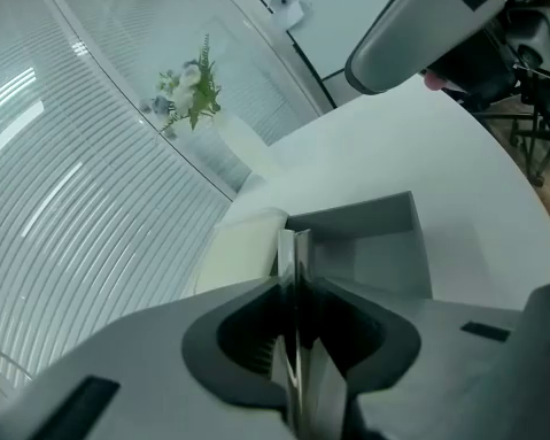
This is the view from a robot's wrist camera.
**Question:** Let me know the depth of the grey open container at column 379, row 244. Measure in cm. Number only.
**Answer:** 15.9

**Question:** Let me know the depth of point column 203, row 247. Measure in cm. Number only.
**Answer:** 49.7

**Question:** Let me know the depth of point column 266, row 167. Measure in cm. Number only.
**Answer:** 42.7

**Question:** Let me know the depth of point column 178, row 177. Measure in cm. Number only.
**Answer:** 46.9

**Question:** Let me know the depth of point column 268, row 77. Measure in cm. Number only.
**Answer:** 83.7

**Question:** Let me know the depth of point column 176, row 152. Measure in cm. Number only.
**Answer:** 46.5

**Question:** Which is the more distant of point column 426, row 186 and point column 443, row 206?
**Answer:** point column 426, row 186

